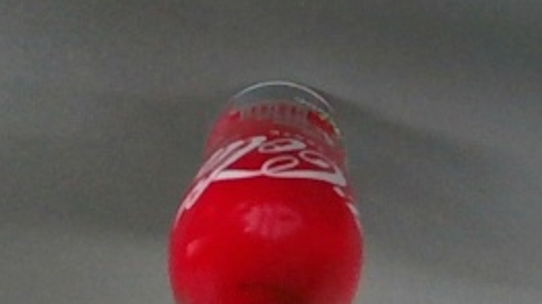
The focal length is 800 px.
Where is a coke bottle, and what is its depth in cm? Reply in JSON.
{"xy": [267, 232], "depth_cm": 18.3}
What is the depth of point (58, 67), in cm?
31.0
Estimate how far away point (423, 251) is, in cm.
31.9
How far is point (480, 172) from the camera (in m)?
0.312
